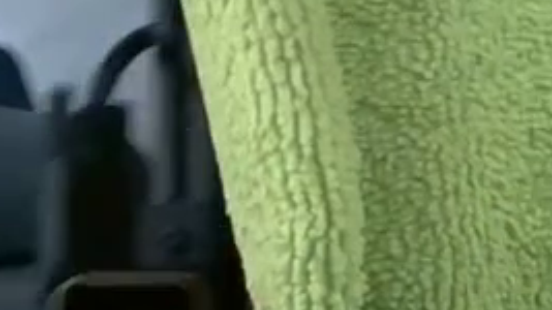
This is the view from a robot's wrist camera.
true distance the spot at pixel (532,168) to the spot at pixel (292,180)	2.2 in
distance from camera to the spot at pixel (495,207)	5.1 in
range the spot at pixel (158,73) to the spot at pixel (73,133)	1.6 in
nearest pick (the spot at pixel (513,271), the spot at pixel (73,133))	The spot at pixel (513,271)
